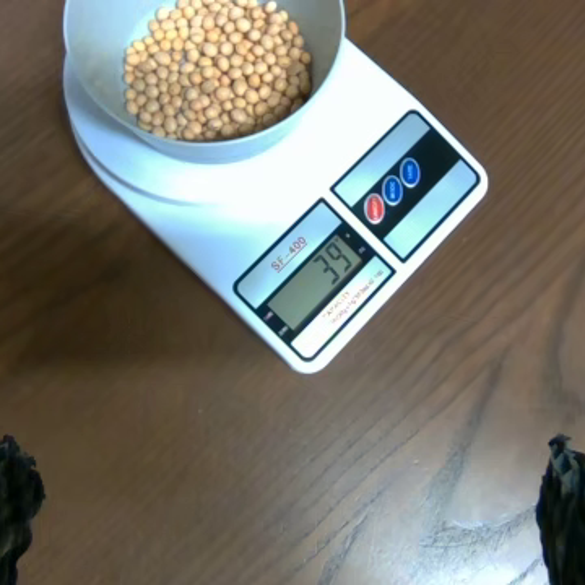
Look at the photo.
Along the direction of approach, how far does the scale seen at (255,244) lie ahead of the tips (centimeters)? 18 cm.
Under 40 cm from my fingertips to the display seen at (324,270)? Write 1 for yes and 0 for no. 1
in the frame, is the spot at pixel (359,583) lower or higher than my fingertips The spot at pixel (359,583) is lower in the frame.
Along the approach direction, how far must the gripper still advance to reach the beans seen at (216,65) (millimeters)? Looks like 204 mm.
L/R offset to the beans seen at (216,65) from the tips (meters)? Just about 0.04 m left.
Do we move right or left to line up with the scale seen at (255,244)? It's left for the scale seen at (255,244).
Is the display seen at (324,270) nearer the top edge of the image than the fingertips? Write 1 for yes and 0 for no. 1.
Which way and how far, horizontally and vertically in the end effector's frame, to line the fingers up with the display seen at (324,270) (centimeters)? It's 2 cm right and 4 cm down.
